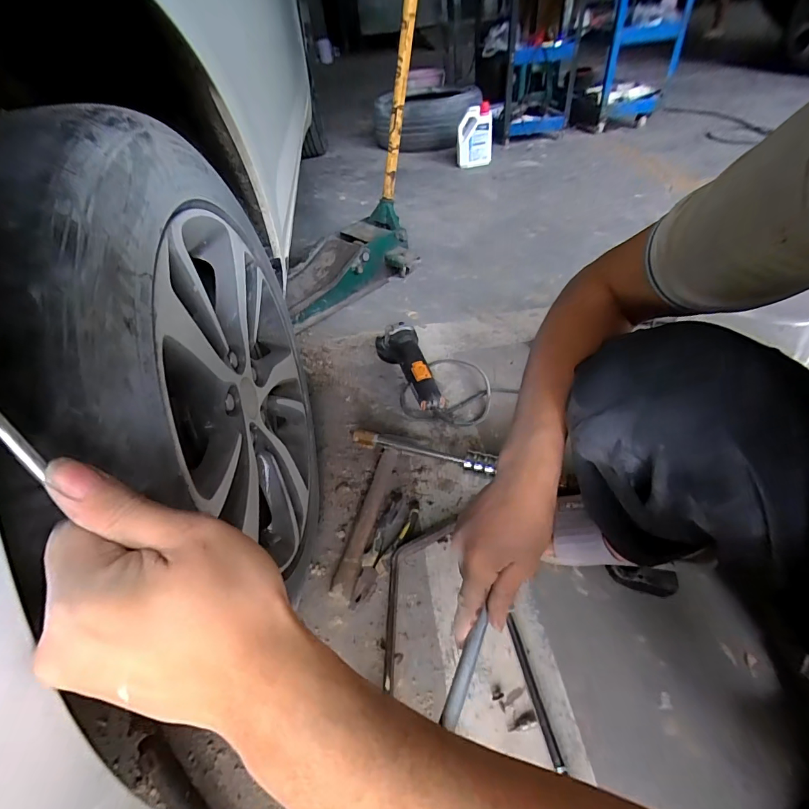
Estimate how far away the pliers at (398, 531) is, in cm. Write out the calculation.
Edges: (414, 498), (373, 568)
Actual size across the line of sight ≈ 13.6 cm
Size in the image = √((414 - 373)² + (568 - 498)²) = 81 px
Focal length ≈ 410 px
Depth = focal length · actual size / size in the image = 410 · 13.6 / 81 = 68.8 cm
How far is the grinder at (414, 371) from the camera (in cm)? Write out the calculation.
Edges: (389, 326), (425, 411)
Actual size across the line of sight ≈ 21.6 cm
Size in the image = √((425 - 389)² + (411 - 326)²) = 92 px
Depth = focal length · actual size / size in the image = 410 · 21.6 / 92 = 96.3 cm
